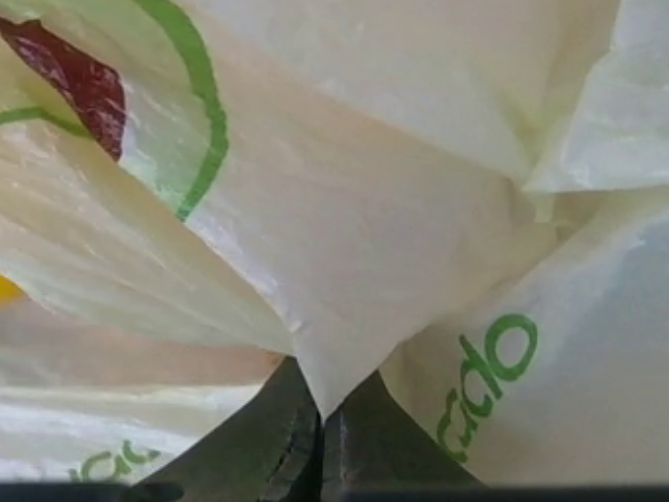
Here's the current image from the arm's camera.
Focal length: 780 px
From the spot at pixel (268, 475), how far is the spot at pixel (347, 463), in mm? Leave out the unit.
9
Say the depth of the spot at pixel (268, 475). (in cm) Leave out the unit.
8.2
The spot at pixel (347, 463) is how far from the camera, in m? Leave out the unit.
0.085
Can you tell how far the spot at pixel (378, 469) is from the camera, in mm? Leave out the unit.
84
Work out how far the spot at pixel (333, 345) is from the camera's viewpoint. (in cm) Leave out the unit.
11.2
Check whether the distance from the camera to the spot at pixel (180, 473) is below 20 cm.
yes
